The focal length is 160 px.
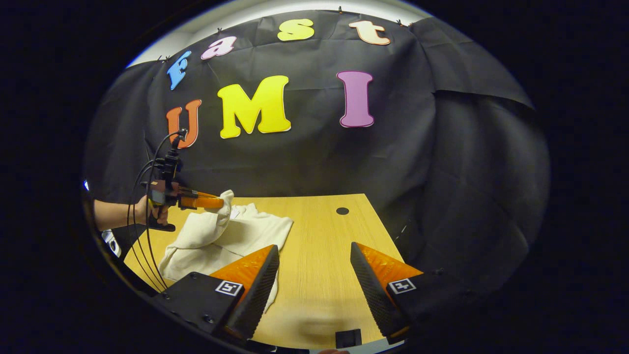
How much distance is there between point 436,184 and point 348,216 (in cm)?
48.3

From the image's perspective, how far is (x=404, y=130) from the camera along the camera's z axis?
1.997 feet

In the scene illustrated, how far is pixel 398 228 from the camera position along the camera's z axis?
2.866 ft

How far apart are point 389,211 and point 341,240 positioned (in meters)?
0.47

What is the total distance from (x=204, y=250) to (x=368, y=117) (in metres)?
0.84

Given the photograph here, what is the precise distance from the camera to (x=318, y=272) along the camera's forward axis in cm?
35.4

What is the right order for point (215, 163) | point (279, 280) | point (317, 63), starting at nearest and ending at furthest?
1. point (279, 280)
2. point (317, 63)
3. point (215, 163)

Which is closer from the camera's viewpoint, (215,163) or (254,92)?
(254,92)

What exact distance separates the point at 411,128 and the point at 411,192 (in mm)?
378

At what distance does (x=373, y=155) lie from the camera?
67.0 centimetres

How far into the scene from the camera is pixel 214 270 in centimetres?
31.1

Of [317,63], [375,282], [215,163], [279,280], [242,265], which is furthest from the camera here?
[215,163]

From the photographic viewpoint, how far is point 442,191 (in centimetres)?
56.4

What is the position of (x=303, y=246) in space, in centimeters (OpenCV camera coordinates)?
(-3.5, 22.9, 45.0)

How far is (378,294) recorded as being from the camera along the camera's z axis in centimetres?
6.4

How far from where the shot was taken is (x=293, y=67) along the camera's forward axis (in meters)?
0.50

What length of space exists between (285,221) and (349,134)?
469mm

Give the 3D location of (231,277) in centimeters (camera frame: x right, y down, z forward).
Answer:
(-5.7, 7.5, 7.7)

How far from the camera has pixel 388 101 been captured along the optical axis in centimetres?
55.2

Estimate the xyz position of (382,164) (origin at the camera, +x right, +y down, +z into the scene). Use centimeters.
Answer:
(31.2, -8.5, 68.8)

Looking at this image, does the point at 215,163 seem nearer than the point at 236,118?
No

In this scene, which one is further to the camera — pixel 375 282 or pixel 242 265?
pixel 242 265

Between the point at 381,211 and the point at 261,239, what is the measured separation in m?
0.63
